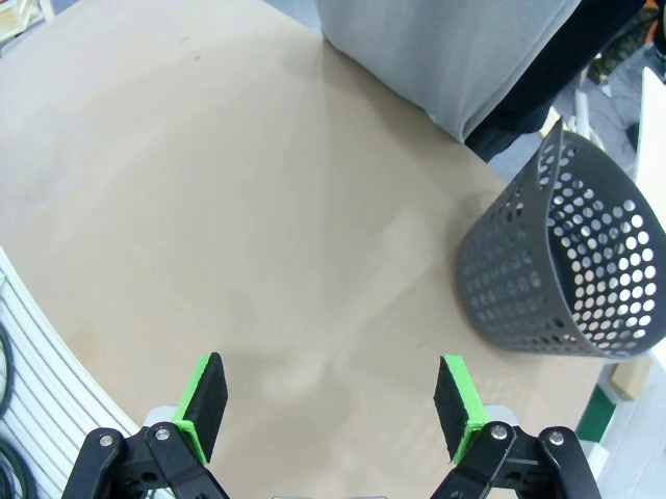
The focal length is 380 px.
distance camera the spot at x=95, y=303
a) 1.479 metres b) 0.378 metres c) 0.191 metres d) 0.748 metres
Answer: b
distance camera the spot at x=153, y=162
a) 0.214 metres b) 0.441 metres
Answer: b
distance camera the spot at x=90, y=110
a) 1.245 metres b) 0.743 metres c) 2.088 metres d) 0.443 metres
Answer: d
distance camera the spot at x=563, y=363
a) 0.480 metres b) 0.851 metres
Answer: a
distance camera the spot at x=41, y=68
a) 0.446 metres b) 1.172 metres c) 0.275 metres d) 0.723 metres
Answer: a
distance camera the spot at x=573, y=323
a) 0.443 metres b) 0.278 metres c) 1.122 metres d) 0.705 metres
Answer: b
